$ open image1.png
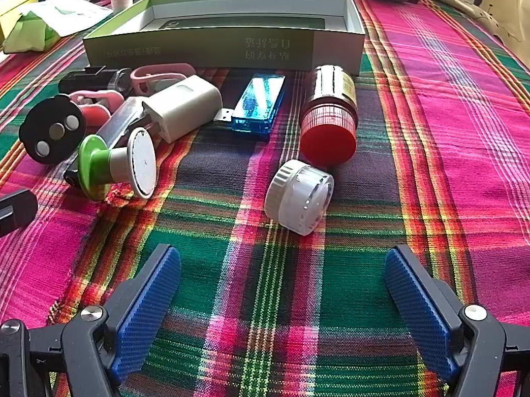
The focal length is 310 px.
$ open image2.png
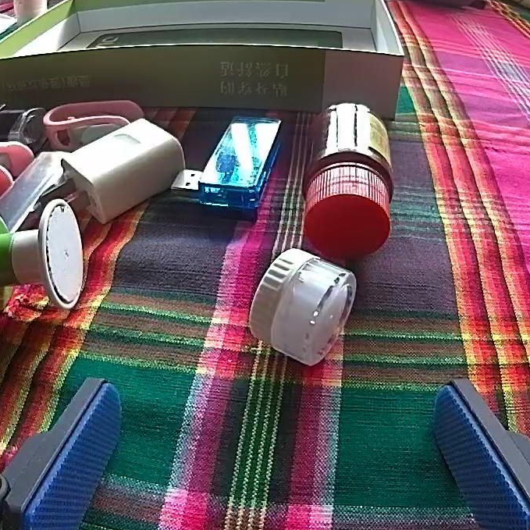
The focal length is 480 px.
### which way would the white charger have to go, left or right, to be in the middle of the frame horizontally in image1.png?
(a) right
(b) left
a

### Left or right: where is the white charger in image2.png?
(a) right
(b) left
b

